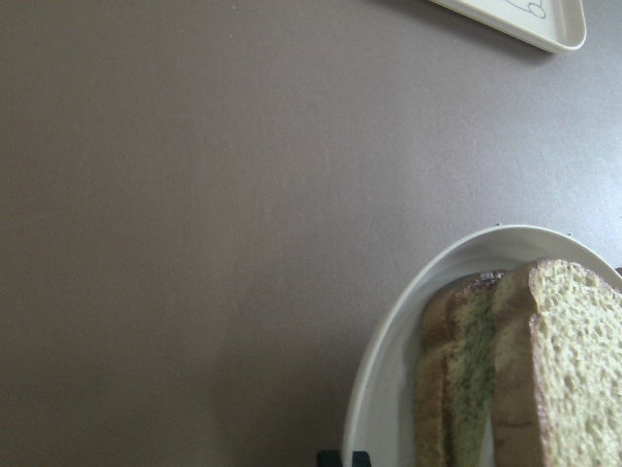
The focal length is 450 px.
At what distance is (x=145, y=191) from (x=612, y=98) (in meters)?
0.359

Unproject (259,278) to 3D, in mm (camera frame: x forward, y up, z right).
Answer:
(203, -19, -24)

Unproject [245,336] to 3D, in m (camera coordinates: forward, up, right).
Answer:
(0.194, -0.043, -0.028)

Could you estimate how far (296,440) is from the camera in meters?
0.191

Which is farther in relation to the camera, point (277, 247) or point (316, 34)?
point (316, 34)

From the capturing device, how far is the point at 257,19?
23.9 cm

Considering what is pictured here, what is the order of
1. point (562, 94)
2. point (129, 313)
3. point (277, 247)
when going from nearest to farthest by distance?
point (129, 313), point (277, 247), point (562, 94)

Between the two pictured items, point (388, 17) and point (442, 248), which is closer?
point (442, 248)

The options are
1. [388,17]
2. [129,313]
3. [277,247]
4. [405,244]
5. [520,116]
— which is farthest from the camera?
[520,116]

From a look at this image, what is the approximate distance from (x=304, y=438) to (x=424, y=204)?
0.136 m

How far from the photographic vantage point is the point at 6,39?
0.187m

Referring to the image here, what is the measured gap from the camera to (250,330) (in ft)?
0.641

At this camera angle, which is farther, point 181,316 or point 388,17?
point 388,17

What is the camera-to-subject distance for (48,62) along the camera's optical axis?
0.191 meters

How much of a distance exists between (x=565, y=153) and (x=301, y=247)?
215mm

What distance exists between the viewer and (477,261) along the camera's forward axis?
0.675 ft

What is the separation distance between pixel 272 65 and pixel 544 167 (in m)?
0.192

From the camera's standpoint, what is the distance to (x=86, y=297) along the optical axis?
6.85 inches

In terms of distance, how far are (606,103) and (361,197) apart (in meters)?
0.248

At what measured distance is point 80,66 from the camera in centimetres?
19.6

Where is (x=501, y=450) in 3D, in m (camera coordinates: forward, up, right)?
(0.135, -0.064, 0.057)

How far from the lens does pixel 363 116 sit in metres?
0.251

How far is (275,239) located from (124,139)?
7.9cm
